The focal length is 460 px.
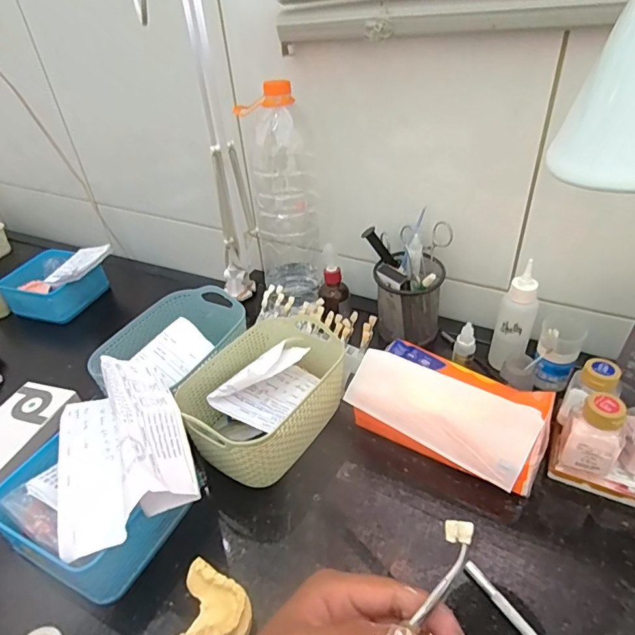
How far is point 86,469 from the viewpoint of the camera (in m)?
0.396

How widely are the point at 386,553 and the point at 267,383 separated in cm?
19.9

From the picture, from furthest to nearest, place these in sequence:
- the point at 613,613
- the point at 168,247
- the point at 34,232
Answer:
the point at 34,232, the point at 168,247, the point at 613,613

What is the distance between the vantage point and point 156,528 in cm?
39.4

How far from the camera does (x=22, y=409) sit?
0.614 metres

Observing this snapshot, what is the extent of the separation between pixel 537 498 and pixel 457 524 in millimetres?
231

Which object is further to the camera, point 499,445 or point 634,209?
point 634,209

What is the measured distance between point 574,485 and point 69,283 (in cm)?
78.4

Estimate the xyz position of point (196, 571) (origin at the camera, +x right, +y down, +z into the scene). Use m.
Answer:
(-0.097, 0.202, 0.369)

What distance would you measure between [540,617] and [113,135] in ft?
3.542

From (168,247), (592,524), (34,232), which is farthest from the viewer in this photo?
(34,232)

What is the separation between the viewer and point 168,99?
0.987 m

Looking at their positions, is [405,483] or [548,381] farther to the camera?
[548,381]

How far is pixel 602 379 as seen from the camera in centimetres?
41.4

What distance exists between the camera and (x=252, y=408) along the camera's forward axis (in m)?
0.469

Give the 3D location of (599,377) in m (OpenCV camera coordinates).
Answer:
(0.253, 0.054, 0.415)

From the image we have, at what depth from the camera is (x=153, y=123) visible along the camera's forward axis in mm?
1005

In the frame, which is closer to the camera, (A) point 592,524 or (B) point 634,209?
(A) point 592,524

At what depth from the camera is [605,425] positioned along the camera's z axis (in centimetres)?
38.2

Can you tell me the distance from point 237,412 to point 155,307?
0.610 ft

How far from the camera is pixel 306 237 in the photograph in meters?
0.609

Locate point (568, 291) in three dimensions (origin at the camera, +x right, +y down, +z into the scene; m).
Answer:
(0.327, -0.033, 0.603)

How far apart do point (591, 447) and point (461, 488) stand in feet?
0.385
